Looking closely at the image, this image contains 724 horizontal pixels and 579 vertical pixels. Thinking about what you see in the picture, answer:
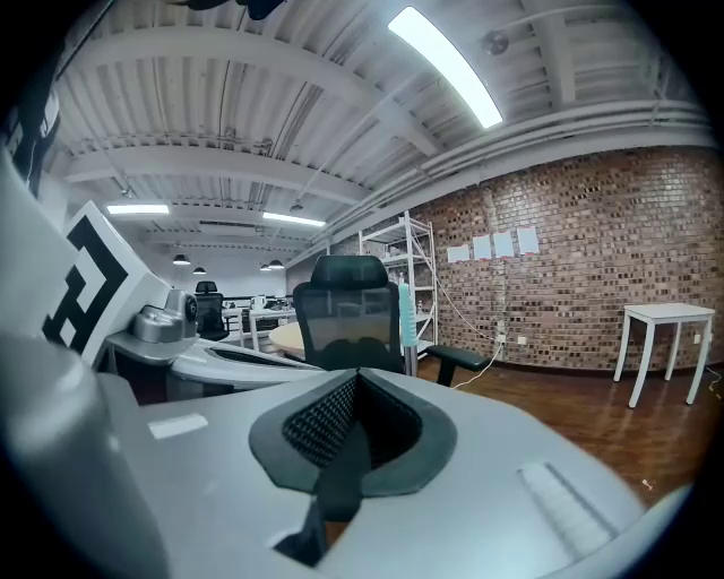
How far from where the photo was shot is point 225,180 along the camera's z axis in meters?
2.220

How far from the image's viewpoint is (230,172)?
5.538ft

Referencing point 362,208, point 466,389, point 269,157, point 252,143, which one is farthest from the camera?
point 362,208

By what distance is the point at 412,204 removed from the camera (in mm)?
2694

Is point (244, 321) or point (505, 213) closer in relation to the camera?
point (505, 213)

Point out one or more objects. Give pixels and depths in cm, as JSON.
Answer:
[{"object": "mop", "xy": [405, 318], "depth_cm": 26.0}]

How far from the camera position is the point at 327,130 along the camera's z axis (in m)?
1.683

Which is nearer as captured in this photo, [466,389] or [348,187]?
[466,389]

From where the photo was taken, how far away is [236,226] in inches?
136.40

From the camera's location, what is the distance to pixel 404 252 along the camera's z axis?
286.9cm

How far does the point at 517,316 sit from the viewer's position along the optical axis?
157.3 cm

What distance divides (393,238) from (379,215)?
34.64 inches

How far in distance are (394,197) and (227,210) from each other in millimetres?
3550

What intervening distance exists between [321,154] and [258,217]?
2.339 meters

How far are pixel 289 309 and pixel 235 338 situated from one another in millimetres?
1938

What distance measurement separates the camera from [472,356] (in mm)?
468

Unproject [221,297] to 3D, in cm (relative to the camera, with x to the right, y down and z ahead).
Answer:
(-216.2, 19.9, 221.7)

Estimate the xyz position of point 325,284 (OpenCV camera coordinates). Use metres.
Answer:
(-0.158, -0.004, 0.758)
